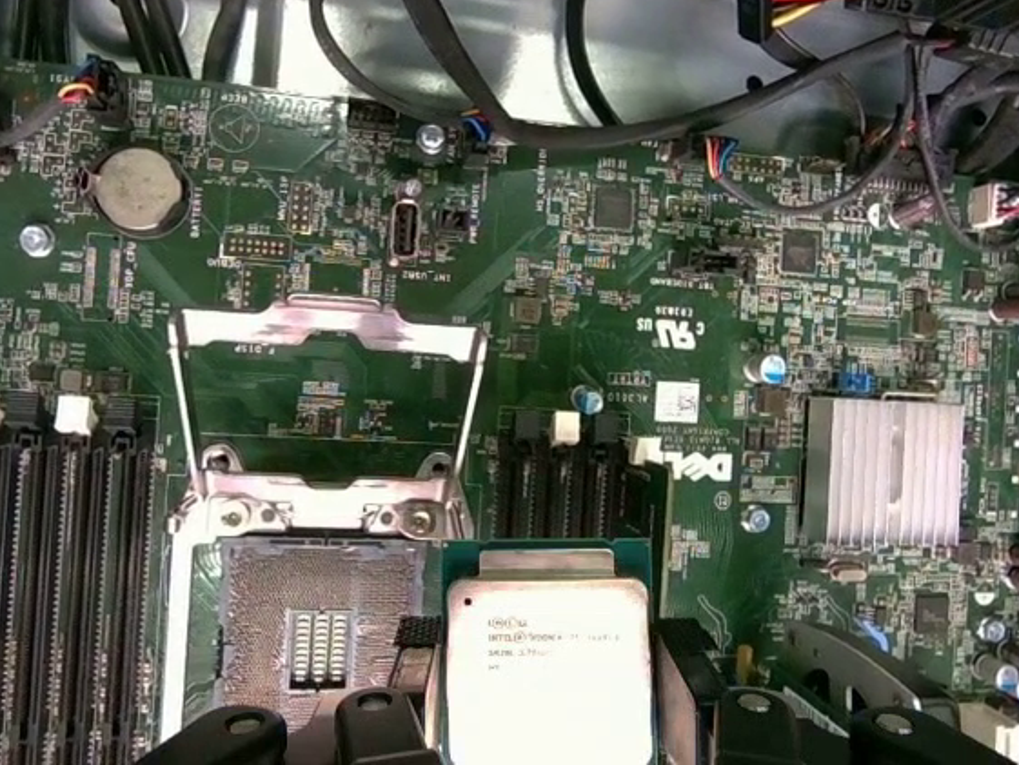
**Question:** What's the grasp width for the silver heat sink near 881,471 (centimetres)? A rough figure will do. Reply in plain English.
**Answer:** Just about 5 cm.

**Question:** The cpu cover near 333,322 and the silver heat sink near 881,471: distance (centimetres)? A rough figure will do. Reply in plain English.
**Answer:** Looks like 16 cm.

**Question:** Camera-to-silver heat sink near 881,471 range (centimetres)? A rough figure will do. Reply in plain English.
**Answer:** Looks like 20 cm.

